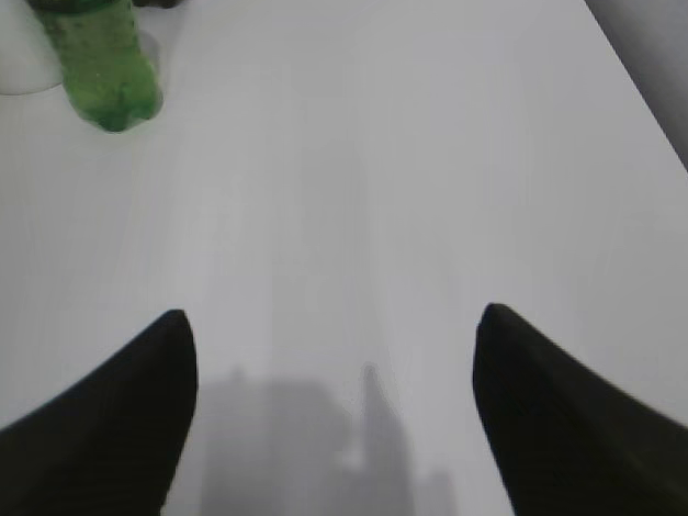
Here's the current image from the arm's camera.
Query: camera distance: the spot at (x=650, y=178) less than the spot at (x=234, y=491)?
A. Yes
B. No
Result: B.
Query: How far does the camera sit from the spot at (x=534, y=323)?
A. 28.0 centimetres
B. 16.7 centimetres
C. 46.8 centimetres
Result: A.
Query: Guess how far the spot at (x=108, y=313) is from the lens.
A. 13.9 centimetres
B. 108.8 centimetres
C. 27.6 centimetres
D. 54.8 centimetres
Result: C.
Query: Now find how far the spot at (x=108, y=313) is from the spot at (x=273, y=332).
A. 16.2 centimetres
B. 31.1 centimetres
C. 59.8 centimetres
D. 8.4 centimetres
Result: D.
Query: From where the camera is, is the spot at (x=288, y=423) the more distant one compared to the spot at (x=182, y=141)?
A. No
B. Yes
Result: A.
